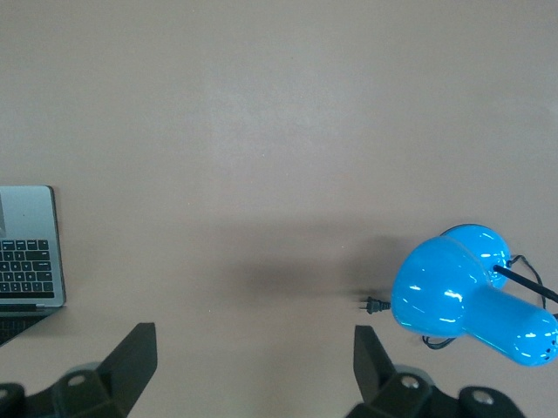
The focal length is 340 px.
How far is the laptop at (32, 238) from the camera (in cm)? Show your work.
Actual span ≈ 22.4 cm
Endpoints: (32, 185), (32, 324)
Span in the image = 324 − 185 = 139 px
Depth = focal length × actual span / span in the image = 340 × 22.4 / 139 = 54.8 cm
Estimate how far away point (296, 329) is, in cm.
59.3
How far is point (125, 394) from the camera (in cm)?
12.1
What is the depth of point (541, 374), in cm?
59.9
